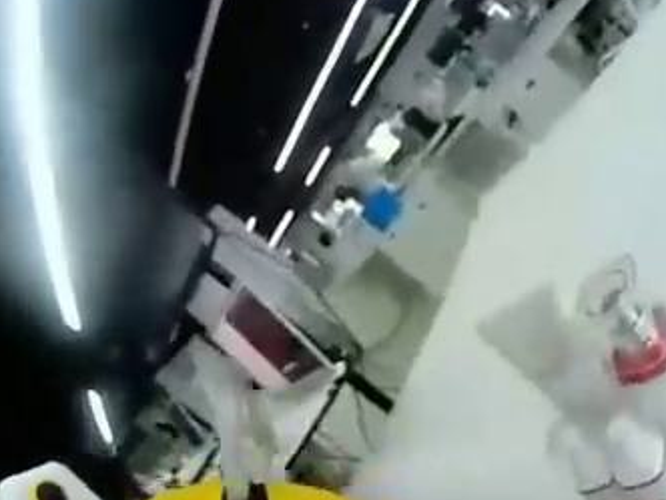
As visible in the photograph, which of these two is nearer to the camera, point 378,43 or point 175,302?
point 175,302

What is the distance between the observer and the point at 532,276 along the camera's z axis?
642mm

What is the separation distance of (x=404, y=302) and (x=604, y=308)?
341.5 centimetres

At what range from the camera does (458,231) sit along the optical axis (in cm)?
281.3

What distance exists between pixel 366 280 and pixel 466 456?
10.413ft

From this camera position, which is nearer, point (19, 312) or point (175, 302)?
point (175, 302)

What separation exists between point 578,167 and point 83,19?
104.94 inches

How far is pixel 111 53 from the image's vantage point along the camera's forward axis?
2.348 metres

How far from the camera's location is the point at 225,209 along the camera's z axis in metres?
5.214

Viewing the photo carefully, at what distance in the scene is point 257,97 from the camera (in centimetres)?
431.0

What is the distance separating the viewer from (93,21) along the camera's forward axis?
2086 mm

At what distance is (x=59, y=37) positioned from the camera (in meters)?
1.956

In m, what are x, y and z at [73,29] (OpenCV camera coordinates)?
(-1.486, -1.428, 2.003)

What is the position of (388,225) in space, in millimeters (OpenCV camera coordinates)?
(431, -189, 3294)

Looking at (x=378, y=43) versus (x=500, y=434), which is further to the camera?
(x=378, y=43)

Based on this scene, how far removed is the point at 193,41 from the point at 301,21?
157.3 centimetres

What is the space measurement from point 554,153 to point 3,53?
237.8cm

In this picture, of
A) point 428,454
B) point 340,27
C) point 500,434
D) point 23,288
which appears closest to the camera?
point 500,434

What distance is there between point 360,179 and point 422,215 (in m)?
2.271

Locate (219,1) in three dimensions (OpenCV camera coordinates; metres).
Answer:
(-0.687, -1.760, 2.533)

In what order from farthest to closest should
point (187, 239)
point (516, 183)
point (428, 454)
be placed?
point (516, 183), point (187, 239), point (428, 454)

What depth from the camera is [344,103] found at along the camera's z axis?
17.053ft

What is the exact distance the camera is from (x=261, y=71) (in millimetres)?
4090
